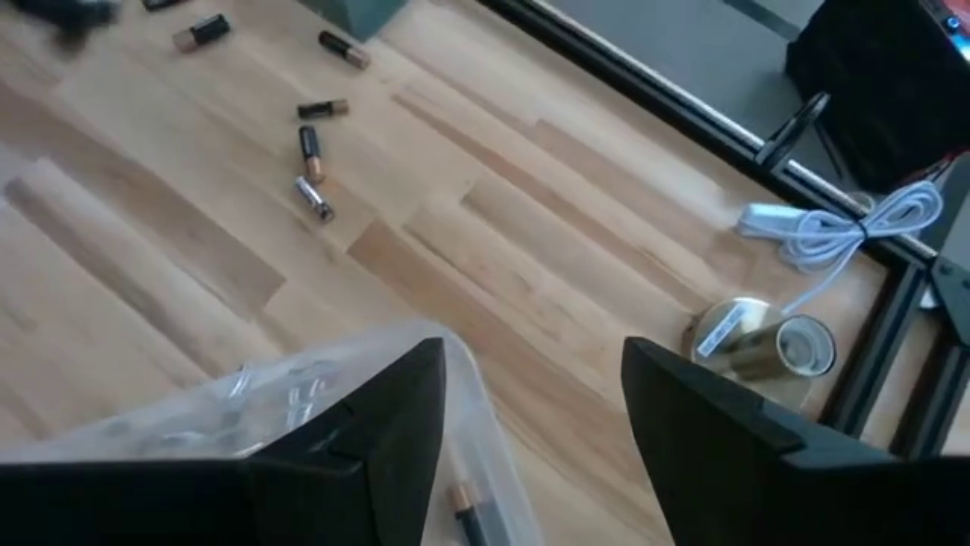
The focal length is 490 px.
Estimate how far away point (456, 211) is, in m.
0.41
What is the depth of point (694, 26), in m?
1.68
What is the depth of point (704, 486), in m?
0.07
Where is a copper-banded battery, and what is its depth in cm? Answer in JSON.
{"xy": [335, 44], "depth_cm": 44.4}
